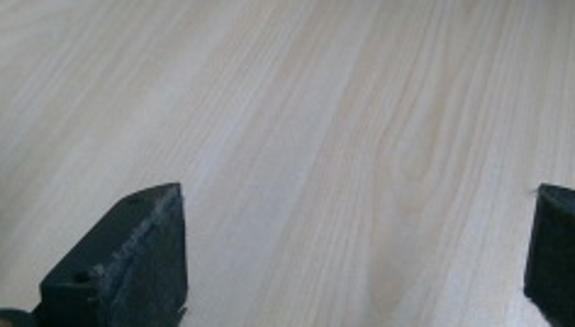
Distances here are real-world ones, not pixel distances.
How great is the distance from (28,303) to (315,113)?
0.381ft

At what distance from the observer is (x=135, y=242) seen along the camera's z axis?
79mm

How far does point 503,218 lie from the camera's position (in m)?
0.175

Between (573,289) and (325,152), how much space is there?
11.7cm

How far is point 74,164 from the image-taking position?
186mm

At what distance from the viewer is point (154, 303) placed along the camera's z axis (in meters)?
0.085

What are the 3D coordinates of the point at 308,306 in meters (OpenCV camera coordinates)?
(0.006, 0.043, 0.155)

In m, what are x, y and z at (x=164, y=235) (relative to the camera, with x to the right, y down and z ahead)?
(-0.021, 0.012, 0.091)

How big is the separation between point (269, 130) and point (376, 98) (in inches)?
1.79

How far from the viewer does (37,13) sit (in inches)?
9.30

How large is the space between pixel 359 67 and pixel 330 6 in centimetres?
4.2

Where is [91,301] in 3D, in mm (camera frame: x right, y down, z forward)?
(-25, 18, 67)

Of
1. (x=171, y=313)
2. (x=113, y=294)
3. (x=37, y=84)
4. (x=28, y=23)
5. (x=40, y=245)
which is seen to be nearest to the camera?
(x=113, y=294)

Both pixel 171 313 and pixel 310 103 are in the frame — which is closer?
pixel 171 313

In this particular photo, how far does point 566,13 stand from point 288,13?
5.22 inches

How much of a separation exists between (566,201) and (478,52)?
6.16 inches

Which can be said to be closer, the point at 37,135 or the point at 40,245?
the point at 40,245

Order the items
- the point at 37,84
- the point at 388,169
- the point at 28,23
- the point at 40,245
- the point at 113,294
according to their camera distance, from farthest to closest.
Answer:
1. the point at 28,23
2. the point at 37,84
3. the point at 388,169
4. the point at 40,245
5. the point at 113,294

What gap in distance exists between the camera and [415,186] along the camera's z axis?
0.183m

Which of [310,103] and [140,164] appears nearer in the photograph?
[140,164]

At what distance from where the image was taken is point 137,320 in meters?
0.078

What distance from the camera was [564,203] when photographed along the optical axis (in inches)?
3.40

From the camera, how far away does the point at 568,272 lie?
8.4cm
